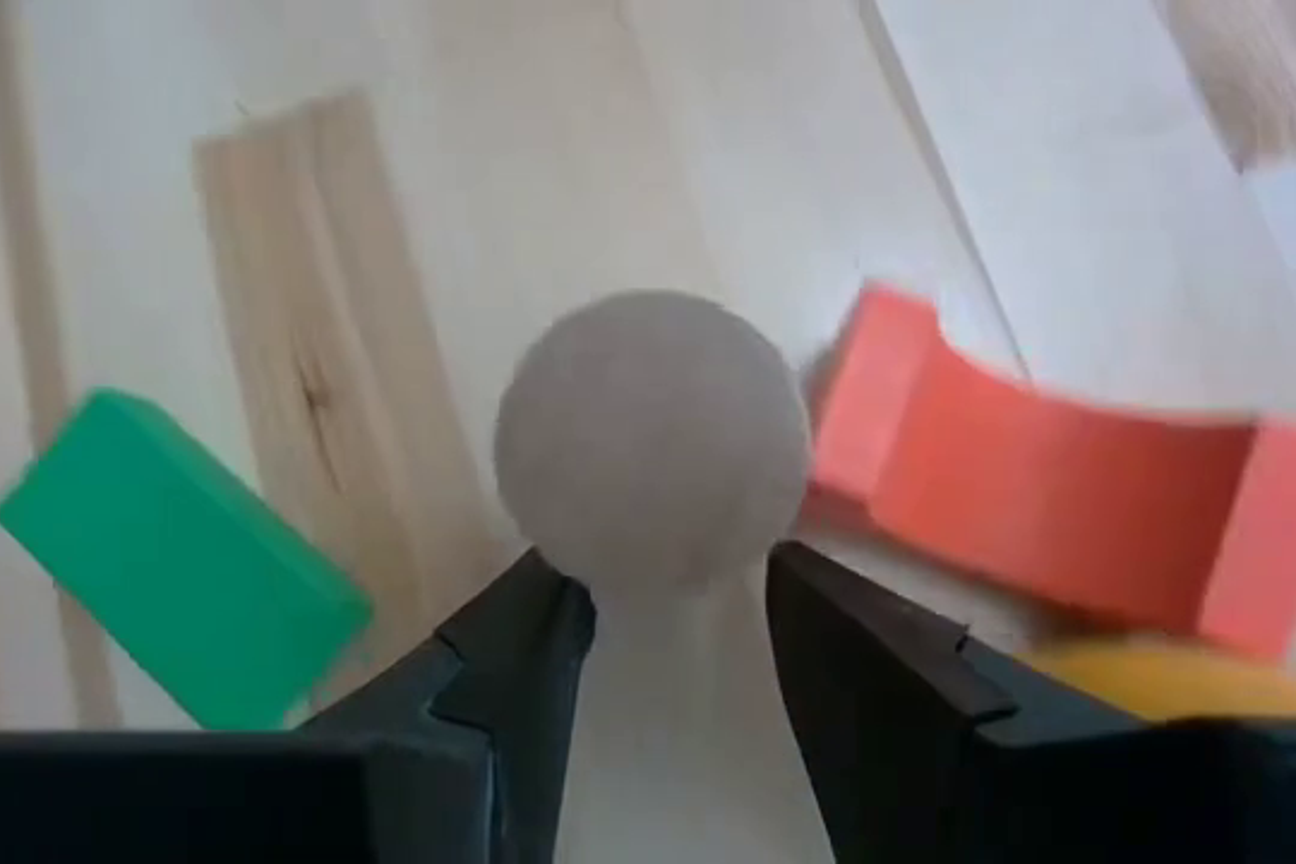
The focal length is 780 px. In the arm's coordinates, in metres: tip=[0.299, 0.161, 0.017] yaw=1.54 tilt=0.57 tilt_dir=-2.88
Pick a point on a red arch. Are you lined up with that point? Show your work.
Red arch: at (1069, 490)
Going straight down, the gripper lands at: (678, 570)
Error right in the image ≈ 0.055 m
Error up in the image ≈ 0.012 m
Image right, in the arm's axes = (cos(yaw), sin(yaw)) = (cos(1.54), sin(1.54)) = (0.031, 1.000)
Image up, in the arm's axes = (-sin(yaw), cos(yaw)) = (-1.000, 0.031)
Move = error right × image right + error up × image up = 0.055 × (0.031, 1.000) + 0.012 × (-1.000, 0.031) = (-0.010, 0.055) m
New position = tip + move = (0.299, 0.161) + (-0.010, 0.055) = (0.289, 0.216) m
Length of the move = √((-0.010)² + 0.055²) = 0.056 m
Lined up (within 0.02 m)? 0.056 ≥ 0.02, so no
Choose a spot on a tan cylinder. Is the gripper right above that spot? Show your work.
Tan cylinder: at (649, 445)
Going straight down, the gripper lands at: (678, 570)
Error right in the image ≈ 0.001 m
Error up in the image ≈ 0.011 m
Image right, in the arm's axes = (cos(yaw), sin(yaw)) = (cos(1.54), sin(1.54)) = (0.031, 1.000)
Image up, in the arm's axes = (-sin(yaw), cos(yaw)) = (-1.000, 0.031)
Move = error right × image right + error up × image up = 0.001 × (0.031, 1.000) + 0.011 × (-1.000, 0.031) = (-0.011, 0.001) m
New position = tip + move = (0.299, 0.161) + (-0.011, 0.001) = (0.288, 0.162) m
Length of the move = √((-0.011)² + 0.001²) = 0.011 m
Lined up (within 0.02 m)? 0.011 < 0.02, so yes
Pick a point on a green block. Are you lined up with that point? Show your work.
Green block: at (171, 558)
Going straight down, the gripper lands at: (678, 570)
Error right in the image ≈ -0.082 m
Error up in the image ≈ 0.001 m
Image right, in the arm's axes = (cos(yaw), sin(yaw)) = (cos(1.54), sin(1.54)) = (0.031, 1.000)
Image up, in the arm's axes = (-sin(yaw), cos(yaw)) = (-1.000, 0.031)
Move = error right × image right + error up × image up = -0.082 × (0.031, 1.000) + 0.001 × (-1.000, 0.031) = (-0.004, -0.082) m
New position = tip + move = (0.299, 0.161) + (-0.004, -0.082) = (0.295, 0.079) m
Length of the move = √((-0.004)² + (-0.082)²) = 0.082 m
Lined up (within 0.02 m)? 0.082 ≥ 0.02, so no
